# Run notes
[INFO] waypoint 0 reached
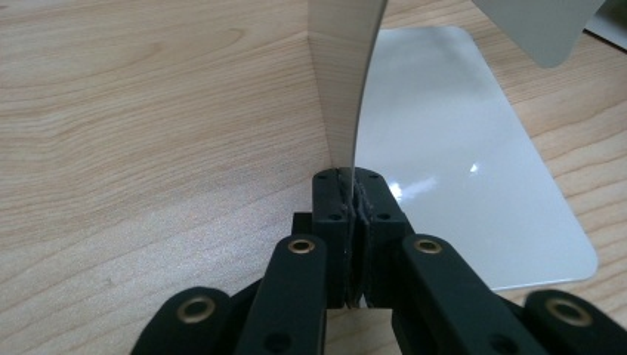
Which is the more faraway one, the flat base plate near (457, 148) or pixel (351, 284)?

The flat base plate near (457, 148).

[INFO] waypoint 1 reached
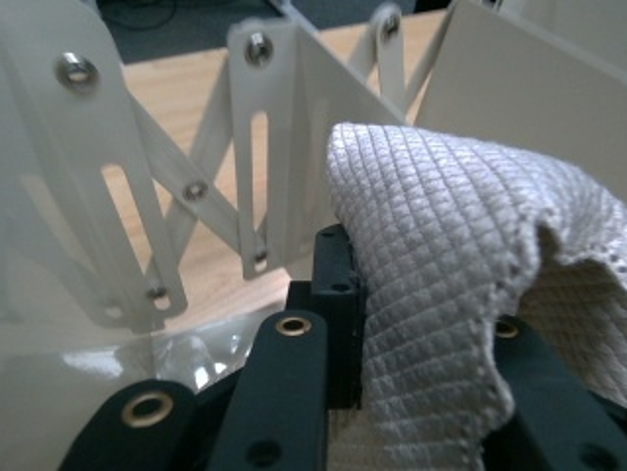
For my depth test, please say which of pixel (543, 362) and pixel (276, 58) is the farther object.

Pixel (276, 58).

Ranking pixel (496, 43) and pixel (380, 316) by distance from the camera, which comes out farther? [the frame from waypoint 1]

Pixel (496, 43).

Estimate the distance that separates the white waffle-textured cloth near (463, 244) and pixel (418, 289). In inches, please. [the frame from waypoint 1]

0.4 inches.

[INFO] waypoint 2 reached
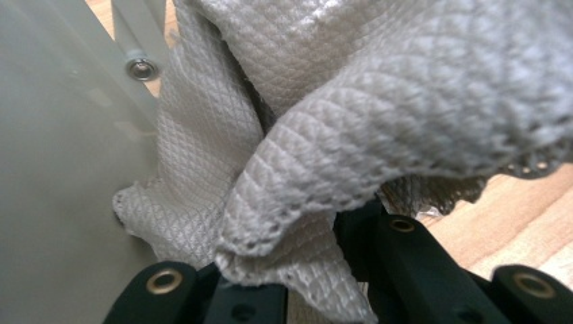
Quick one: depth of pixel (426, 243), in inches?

2.7 inches.

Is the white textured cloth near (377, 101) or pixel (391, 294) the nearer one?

The white textured cloth near (377, 101).

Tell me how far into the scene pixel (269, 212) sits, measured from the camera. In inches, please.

2.2 inches.

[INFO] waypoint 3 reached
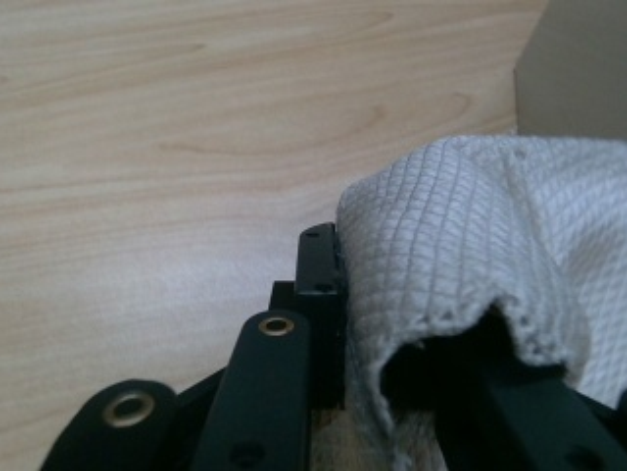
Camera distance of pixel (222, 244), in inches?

6.4 inches.

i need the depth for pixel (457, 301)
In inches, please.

2.7 inches.

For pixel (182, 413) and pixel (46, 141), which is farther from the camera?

Pixel (46, 141).

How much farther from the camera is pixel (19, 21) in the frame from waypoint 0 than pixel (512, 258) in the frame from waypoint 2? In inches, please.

2.4 inches.

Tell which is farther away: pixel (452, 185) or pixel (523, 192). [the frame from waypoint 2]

Pixel (523, 192).

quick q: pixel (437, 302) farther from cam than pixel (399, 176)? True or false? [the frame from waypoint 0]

False.

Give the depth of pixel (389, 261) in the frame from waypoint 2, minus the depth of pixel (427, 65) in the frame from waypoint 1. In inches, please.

-4.8 inches.

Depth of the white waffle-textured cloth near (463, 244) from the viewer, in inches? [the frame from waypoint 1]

2.6 inches.

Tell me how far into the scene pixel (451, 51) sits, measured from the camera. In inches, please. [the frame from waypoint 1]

7.2 inches.

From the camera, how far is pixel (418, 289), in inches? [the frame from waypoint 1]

2.8 inches.

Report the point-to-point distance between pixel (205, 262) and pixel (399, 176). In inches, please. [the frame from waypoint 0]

3.1 inches.

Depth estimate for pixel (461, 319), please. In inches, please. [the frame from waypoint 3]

2.6 inches.

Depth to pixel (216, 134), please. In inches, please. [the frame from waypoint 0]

5.3 inches.

